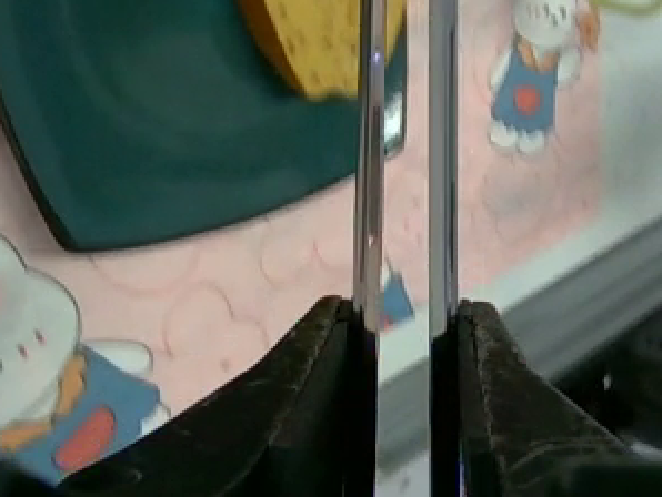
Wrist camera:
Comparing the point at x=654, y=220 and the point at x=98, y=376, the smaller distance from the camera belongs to the point at x=98, y=376.
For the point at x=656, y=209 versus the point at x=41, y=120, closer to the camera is the point at x=41, y=120.
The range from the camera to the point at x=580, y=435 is 8 cm.
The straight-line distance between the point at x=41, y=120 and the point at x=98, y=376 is 11 cm.
